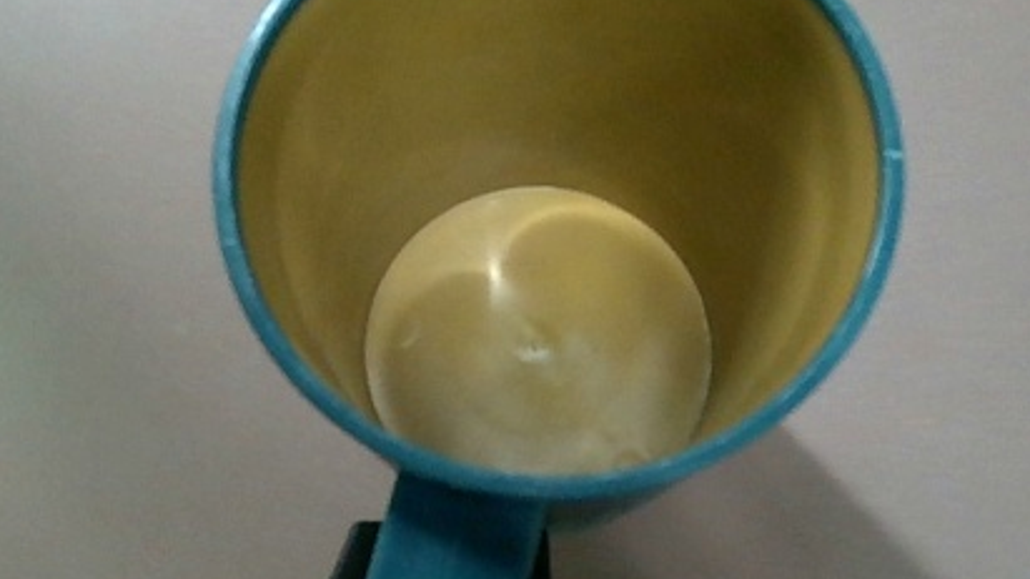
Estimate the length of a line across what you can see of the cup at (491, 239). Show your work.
True size ~ 7.3 cm
Opposite edges: (260, 17), (719, 459)
Size in the image = sqrt((719 - 260)**2 + (459 - 17)**2) = 637 px
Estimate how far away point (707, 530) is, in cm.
21.4
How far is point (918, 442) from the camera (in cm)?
20.6
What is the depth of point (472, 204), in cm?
18.5
